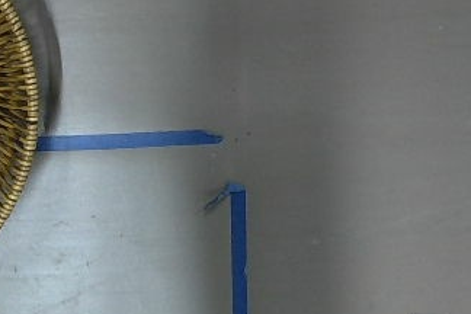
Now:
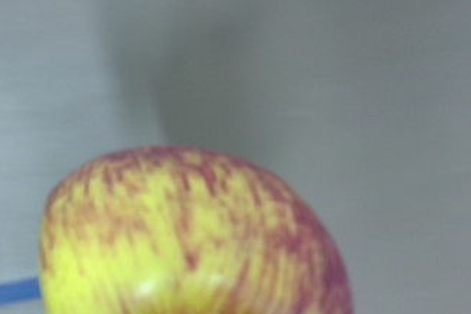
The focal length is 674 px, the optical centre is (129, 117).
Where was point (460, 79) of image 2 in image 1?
out of view
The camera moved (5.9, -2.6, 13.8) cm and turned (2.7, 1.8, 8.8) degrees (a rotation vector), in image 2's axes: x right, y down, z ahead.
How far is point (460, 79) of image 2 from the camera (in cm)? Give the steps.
In image 1: out of view, so can't triangulate
Depth ≈ 29.3 cm
